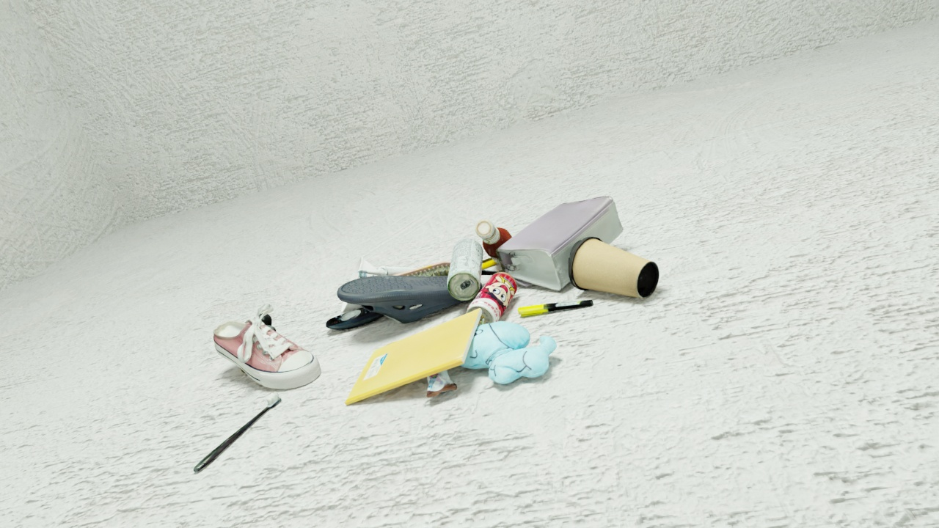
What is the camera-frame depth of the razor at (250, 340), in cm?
126.8
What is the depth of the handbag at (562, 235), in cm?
124.3
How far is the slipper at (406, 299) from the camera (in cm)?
122.5
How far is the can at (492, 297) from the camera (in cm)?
114.5
